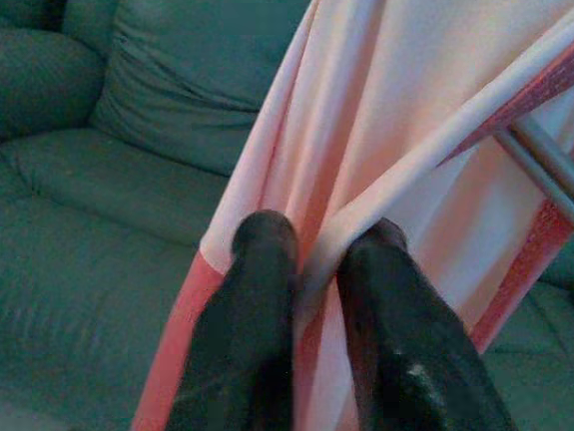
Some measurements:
sensor-to-point at [301, 76] distance (meters)	0.102
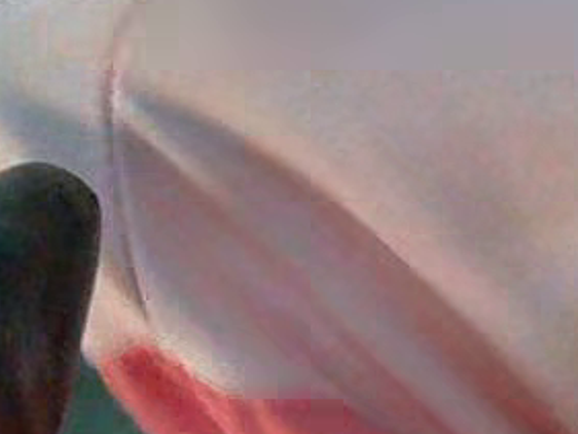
sensor-to-point at [398, 194] distance (meters)	0.122
